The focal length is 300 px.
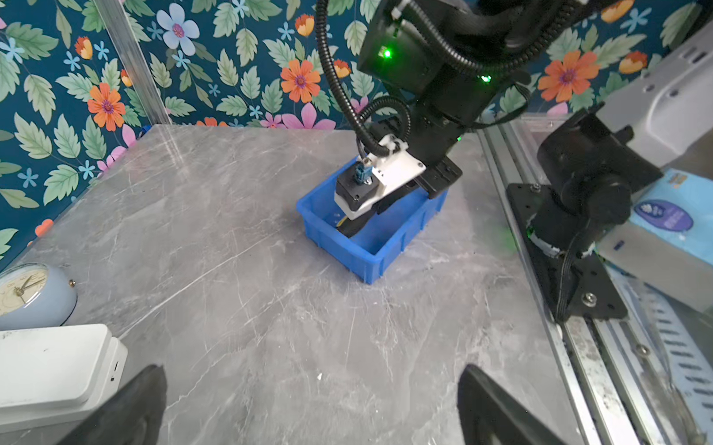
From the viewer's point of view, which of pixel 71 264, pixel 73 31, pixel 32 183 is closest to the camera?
pixel 71 264

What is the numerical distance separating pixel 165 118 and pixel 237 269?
1.751 feet

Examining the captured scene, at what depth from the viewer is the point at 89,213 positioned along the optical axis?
0.442m

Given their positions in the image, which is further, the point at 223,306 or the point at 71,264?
the point at 71,264

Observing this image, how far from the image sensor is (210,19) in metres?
0.548

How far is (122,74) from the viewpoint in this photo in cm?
57.1

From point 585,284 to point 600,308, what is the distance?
0.026 m

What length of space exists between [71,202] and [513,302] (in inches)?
28.64

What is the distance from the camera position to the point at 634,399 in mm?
314

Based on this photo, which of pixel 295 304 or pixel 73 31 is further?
pixel 73 31

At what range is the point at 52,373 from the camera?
239 mm

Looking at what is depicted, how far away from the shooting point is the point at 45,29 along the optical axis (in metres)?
0.421

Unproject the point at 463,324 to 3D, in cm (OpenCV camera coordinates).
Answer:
(11.5, 10.6, 35.5)

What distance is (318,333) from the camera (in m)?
0.337

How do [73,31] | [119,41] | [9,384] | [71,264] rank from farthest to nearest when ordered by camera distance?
[119,41]
[73,31]
[71,264]
[9,384]

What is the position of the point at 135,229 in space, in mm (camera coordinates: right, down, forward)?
(-355, 11, 427)

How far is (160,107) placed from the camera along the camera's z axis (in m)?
0.662

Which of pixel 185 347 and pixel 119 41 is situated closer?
pixel 185 347

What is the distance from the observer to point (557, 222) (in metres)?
0.369

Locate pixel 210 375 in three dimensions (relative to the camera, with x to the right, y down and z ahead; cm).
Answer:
(-15.7, 15.3, 30.1)

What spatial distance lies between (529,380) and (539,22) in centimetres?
29.2

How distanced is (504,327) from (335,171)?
331 millimetres
